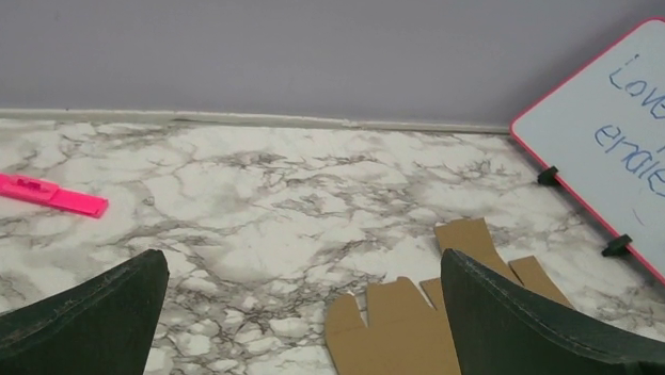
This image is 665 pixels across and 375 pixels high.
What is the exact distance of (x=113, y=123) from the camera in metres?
0.622

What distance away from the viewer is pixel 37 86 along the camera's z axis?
595mm

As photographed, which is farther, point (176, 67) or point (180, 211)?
point (176, 67)

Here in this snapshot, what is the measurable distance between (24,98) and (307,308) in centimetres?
46.9

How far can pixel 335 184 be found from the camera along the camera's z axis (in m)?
0.643

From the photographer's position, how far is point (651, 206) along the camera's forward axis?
26.14 inches

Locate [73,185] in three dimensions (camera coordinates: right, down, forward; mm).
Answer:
(-299, -2, 525)

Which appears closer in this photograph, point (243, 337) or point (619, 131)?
point (243, 337)

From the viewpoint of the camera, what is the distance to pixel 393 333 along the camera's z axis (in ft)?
1.586

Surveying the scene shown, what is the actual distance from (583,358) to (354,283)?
1.515ft

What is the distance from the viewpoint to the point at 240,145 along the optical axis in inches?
25.72

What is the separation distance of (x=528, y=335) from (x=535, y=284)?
1.830 feet

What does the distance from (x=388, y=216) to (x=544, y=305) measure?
524 millimetres

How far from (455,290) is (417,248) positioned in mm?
465

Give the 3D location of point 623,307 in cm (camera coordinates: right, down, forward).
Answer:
(38.2, 15.8, 60.4)

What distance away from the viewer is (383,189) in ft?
2.168

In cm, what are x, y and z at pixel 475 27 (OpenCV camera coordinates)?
(21.9, -24.6, 71.9)

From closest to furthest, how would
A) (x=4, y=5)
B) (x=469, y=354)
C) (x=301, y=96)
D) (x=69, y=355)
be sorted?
(x=69, y=355)
(x=469, y=354)
(x=4, y=5)
(x=301, y=96)

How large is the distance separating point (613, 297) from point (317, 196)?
1.365ft

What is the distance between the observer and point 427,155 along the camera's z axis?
0.754 metres

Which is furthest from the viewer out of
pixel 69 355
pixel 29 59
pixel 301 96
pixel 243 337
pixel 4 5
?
pixel 301 96

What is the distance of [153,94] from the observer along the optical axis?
648mm

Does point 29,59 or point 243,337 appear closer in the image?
point 243,337
